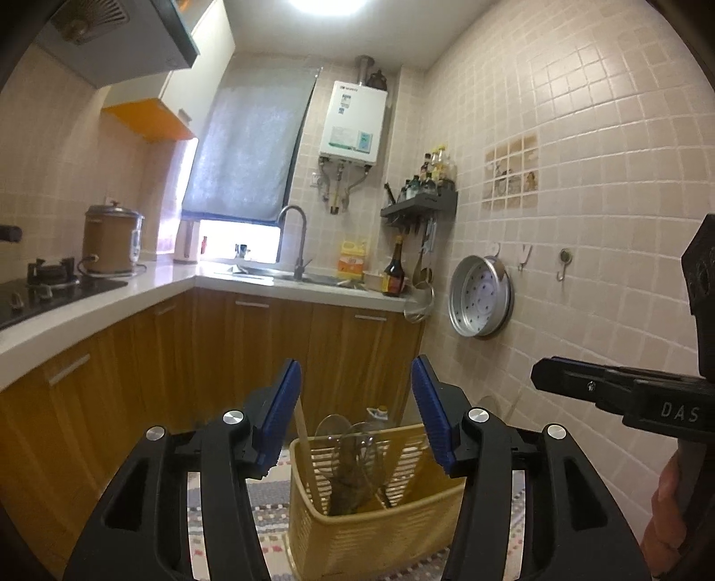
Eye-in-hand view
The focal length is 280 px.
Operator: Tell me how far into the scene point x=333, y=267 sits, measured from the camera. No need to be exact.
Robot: about 169 cm
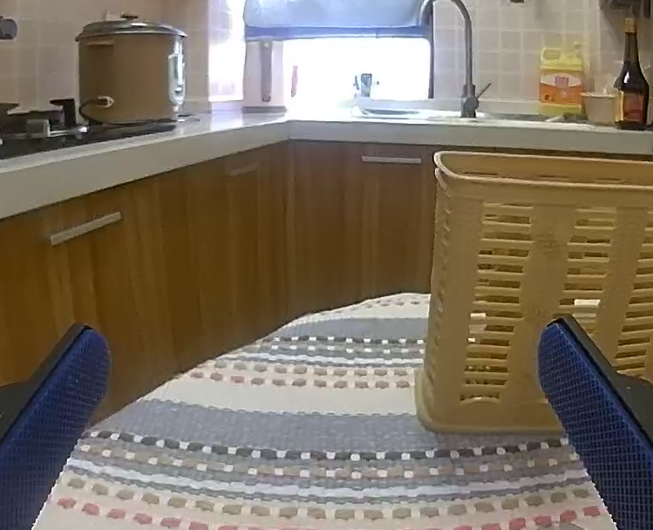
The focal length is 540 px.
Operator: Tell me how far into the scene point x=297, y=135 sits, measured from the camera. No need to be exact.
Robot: about 130 cm
